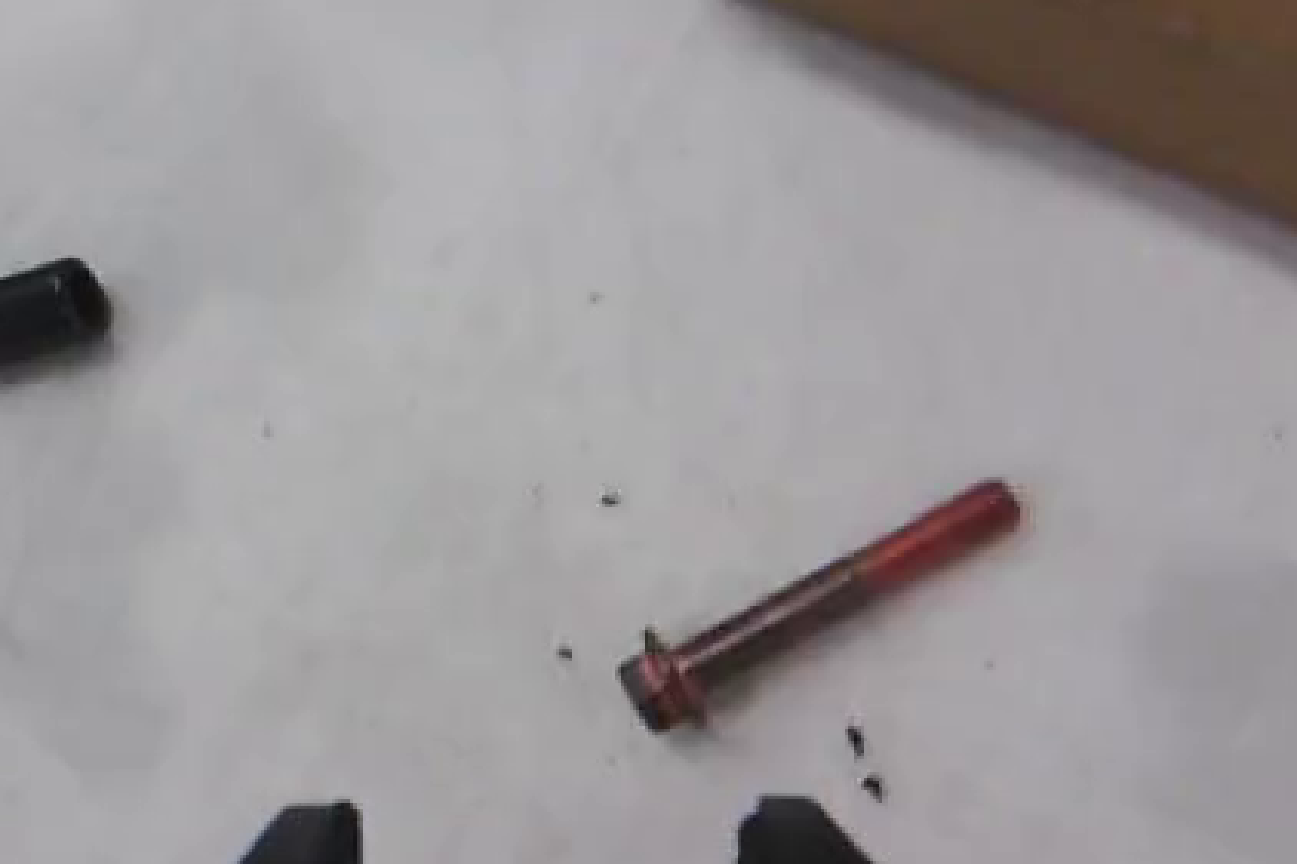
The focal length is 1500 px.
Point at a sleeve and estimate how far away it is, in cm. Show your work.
Position in the image: (19, 321)
Edge pixels: (4, 277), (31, 362)
Apparent size = sqrt((31 - 4)^2 + (362 - 277)^2) = 89 px
Physical size ≈ 1.8 cm
Depth = focal length * physical size / apparent size = 1500 * 1.8 / 89 = 30.3 cm
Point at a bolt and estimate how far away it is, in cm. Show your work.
Position in the image: (806, 604)
Edge pixels: (631, 704), (994, 480)
Apparent size = sqrt((994 - 631)^2 + (704 - 480)^2) = 427 px
Physical size ≈ 7.5 cm
Depth = focal length * physical size / apparent size = 1500 * 7.5 / 427 = 26.3 cm
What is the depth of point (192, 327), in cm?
32.4
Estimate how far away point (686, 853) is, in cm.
27.1
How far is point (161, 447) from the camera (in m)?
0.320
